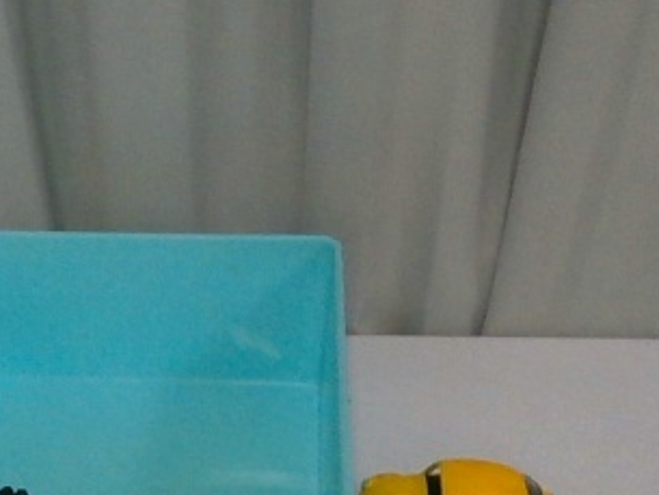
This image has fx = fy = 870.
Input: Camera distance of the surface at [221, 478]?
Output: 46.1 centimeters.
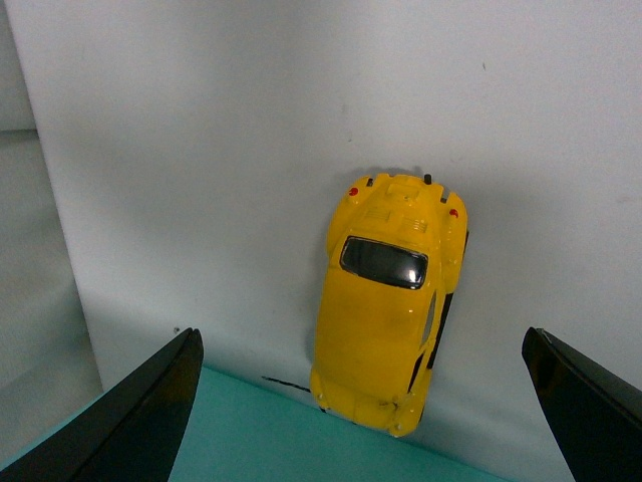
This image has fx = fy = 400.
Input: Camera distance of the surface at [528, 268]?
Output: 13.4 centimeters.
